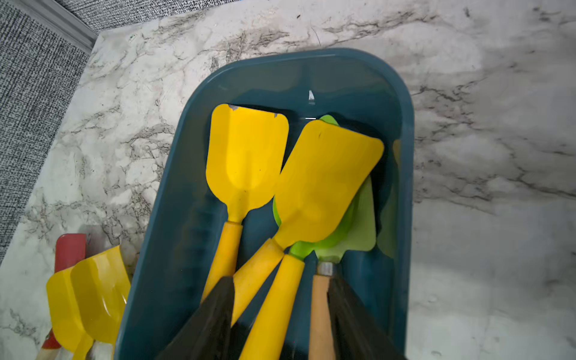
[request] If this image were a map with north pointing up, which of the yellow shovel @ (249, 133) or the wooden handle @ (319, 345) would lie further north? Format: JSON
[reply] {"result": "the yellow shovel"}
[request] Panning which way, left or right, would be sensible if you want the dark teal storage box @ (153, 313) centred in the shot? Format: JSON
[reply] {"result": "left"}
